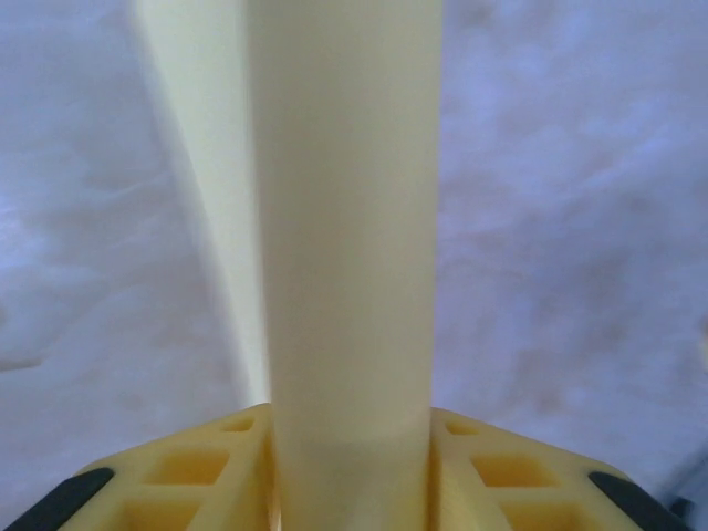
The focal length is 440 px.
Say the depth of pixel x=663, y=295. Report lengths in centimetres. Answer: 30.9 cm
Please tell me the depth of pixel x=108, y=276 as seen from the camera. Report lengths in centimetres. Answer: 12.8 cm
Pixel x=128, y=333 further away than pixel x=238, y=443? Answer: yes
